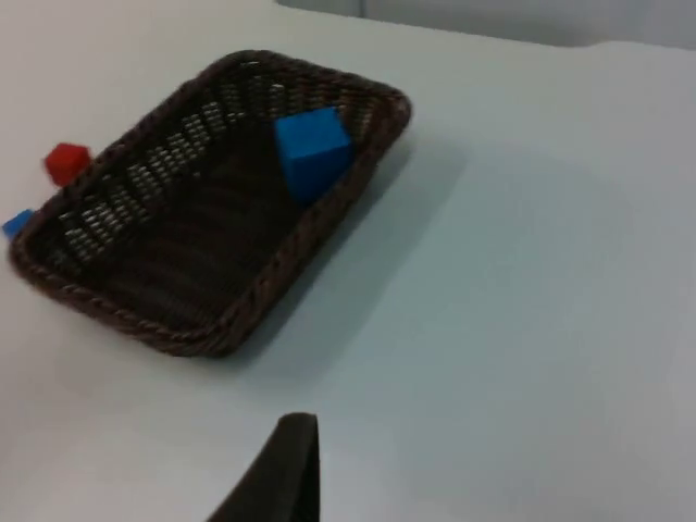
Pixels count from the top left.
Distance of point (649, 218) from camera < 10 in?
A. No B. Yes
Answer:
A. No
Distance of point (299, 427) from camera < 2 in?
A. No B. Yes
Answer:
A. No
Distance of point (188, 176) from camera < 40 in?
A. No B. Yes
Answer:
B. Yes
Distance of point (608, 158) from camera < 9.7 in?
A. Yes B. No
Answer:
B. No
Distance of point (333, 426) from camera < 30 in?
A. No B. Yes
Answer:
B. Yes
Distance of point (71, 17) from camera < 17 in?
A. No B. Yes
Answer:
A. No
